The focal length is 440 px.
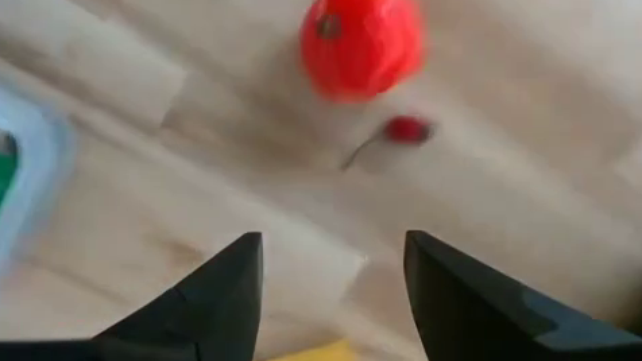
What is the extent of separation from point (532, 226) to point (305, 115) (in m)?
0.167

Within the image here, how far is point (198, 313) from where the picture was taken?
0.212 feet

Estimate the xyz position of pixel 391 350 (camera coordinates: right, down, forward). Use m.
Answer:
(0.045, 0.110, 0.287)

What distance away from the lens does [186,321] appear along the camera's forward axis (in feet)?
0.205

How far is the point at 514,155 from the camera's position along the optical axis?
0.280 m

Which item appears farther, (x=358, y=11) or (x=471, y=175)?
(x=471, y=175)

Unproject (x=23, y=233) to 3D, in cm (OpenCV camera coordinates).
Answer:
(-16.4, 2.9, 23.2)

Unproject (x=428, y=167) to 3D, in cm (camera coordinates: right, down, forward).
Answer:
(6.5, -0.8, 27.0)

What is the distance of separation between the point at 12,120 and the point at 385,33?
19.6 centimetres

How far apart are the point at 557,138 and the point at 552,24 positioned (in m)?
0.068

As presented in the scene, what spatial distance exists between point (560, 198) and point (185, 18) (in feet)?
0.839

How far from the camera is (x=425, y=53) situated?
0.254 metres

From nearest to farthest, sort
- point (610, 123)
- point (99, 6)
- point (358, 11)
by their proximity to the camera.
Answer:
1. point (358, 11)
2. point (99, 6)
3. point (610, 123)

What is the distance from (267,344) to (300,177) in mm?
107

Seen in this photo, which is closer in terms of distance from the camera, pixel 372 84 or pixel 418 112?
pixel 372 84

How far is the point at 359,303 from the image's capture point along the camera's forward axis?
277 mm

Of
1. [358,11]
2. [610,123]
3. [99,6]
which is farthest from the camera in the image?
[610,123]

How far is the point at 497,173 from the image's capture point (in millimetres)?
281

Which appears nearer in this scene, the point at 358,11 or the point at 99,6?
the point at 358,11

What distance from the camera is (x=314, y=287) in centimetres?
27.0

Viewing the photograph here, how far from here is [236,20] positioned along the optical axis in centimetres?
23.5

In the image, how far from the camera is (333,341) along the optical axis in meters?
0.274

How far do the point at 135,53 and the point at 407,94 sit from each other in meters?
0.154
